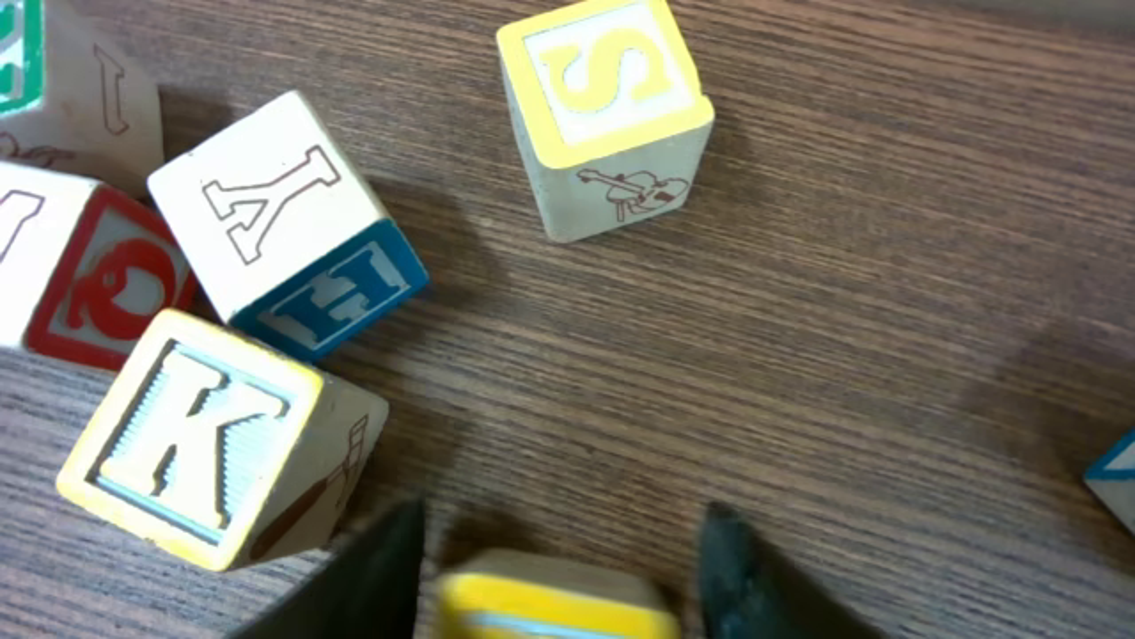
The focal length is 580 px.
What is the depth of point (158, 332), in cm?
8.6
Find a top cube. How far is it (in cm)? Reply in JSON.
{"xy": [80, 112], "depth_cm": 10.6}
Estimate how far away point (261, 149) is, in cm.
9.4
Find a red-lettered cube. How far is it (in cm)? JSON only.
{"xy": [93, 260], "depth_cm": 9.5}
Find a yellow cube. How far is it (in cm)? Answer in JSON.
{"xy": [518, 595], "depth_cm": 7.4}
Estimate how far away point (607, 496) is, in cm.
10.7
